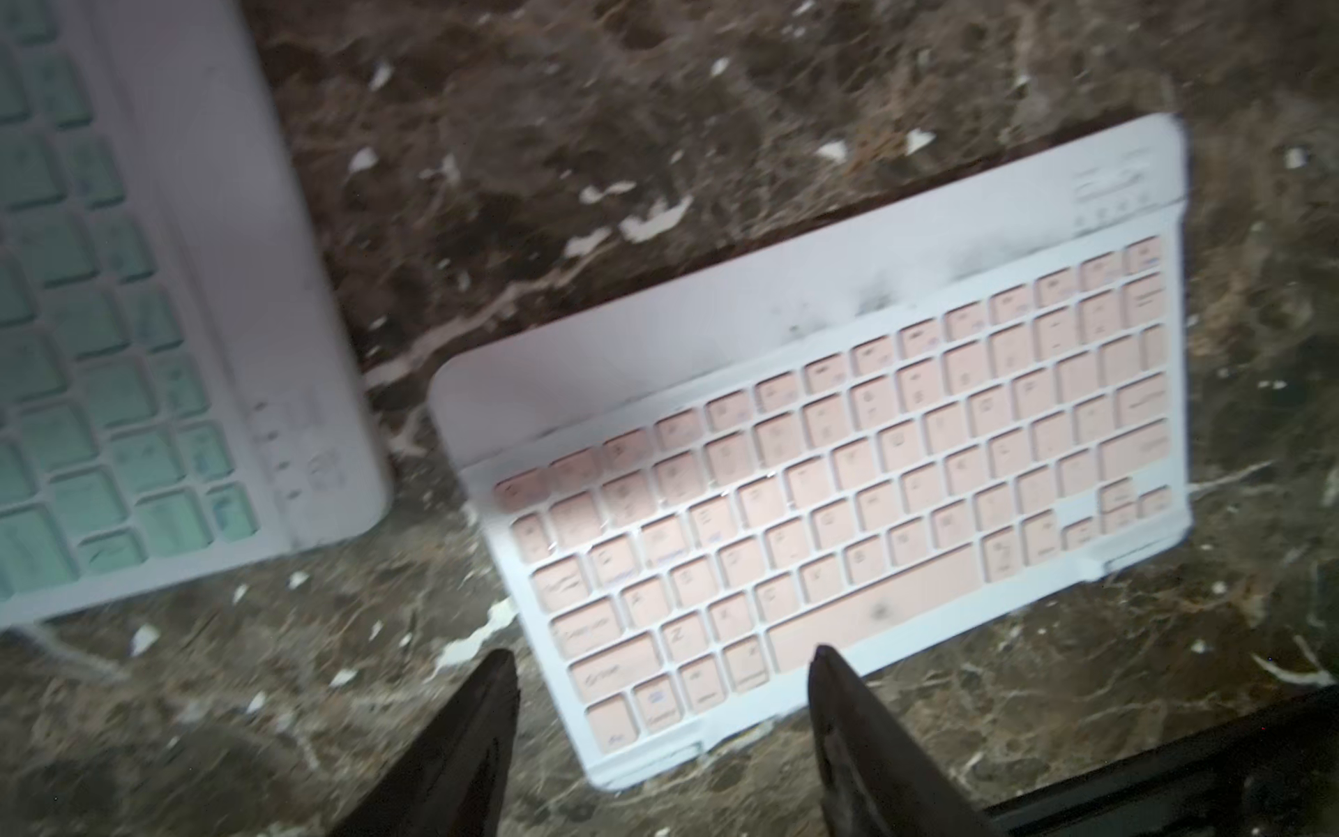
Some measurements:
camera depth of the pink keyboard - 162 mm
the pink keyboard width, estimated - 103 mm
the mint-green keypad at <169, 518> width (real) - 16 mm
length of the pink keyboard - 241 mm
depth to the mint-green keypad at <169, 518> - 129 mm
